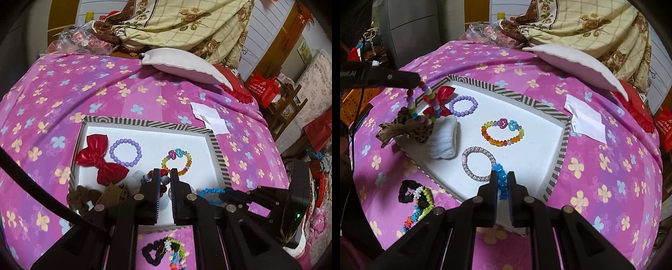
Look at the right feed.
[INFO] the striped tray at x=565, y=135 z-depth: 216 mm
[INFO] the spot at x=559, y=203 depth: 173 mm
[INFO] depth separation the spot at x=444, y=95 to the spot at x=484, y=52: 242 mm
